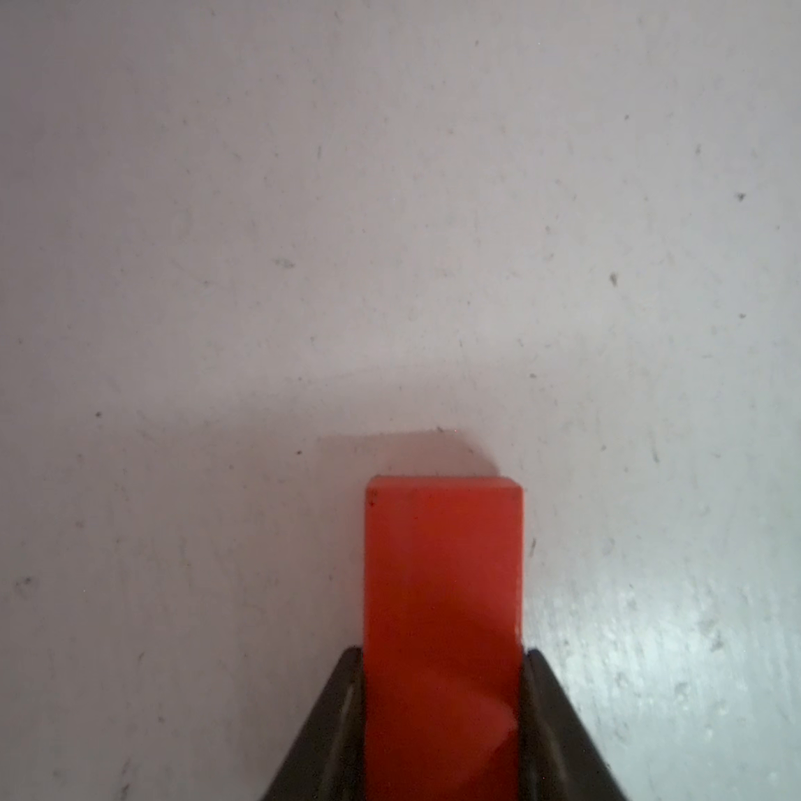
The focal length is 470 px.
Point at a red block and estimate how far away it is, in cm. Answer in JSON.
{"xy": [441, 525], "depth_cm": 8.6}
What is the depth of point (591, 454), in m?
0.101
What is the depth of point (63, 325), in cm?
9.2
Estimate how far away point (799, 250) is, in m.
0.105
